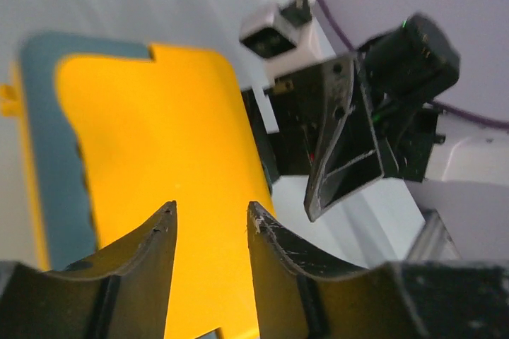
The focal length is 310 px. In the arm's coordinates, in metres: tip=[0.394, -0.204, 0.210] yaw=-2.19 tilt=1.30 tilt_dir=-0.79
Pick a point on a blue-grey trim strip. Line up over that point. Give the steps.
Blue-grey trim strip: pixel (46, 47)
Where the gripper would land: (111, 252)
Gap right in the image ≈ -0.088 m
Gap up in the image ≈ 0.101 m
Image right, in the arm's axes = (cos(yaw), sin(yaw)) = (cos(-2.19), sin(-2.19)) = (-0.580, -0.814)
Image up, in the arm's axes = (-sin(yaw), cos(yaw)) = (0.814, -0.580)
Move = gap right · image right + gap up · image up = -0.088 · (-0.580, -0.814) + 0.101 · (0.814, -0.580) = (0.133, 0.013) m
New position = tip + move = (0.394, -0.204) + (0.133, 0.013) = (0.527, -0.191) m
Length of the move = √(0.133² + 0.013²) = 0.134 m
Lined up before moving (within 0.02 m)? 0.134 ≥ 0.02, so no
